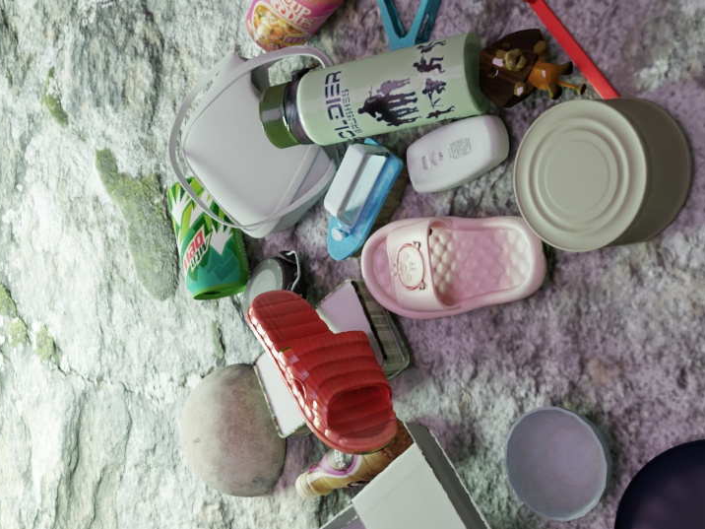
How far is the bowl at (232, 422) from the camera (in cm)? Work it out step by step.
Edge pixels: (233, 363), (233, 496)
Real size across the line of sight ≈ 17.2 cm
Size in the image = 496 - 363 = 133 px
Focal length ≈ 900 px
Distance from the camera = focal length × real size / size in the image = 900 × 17.2 / 133 = 116.4 cm
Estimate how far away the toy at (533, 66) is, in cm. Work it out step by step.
Edge pixels: (479, 86), (586, 87)
Real size across the line of sight ≈ 9.6 cm
Size in the image = √((586 - 479)² + (87 - 86)²) = 107 px
Distance from the camera = focal length × real size / size in the image = 900 × 9.6 / 107 = 80.7 cm
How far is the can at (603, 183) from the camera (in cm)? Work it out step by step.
Edge pixels: (513, 174), (693, 174)
Real size across the line of sight ≈ 15.2 cm
Size in the image = 693 - 513 = 180 px
Distance from the camera = focal length × real size / size in the image = 900 × 15.2 / 180 = 76.0 cm
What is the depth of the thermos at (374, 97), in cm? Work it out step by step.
Edge pixels: (260, 117), (478, 73)
Real size across the line of sight ≈ 22.2 cm
Size in the image = √((478 - 260)² + (117 - 73)²) = 222 px
Distance from the camera = focal length × real size / size in the image = 900 × 22.2 / 222 = 90.0 cm
